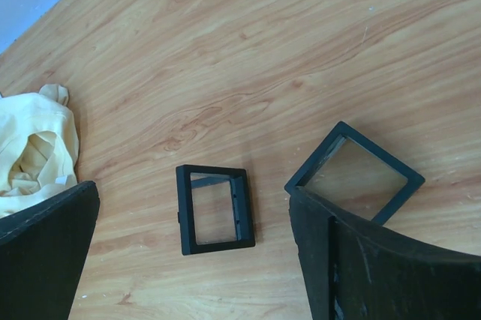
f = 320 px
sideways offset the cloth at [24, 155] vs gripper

left 257 mm

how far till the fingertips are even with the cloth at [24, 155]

208 mm

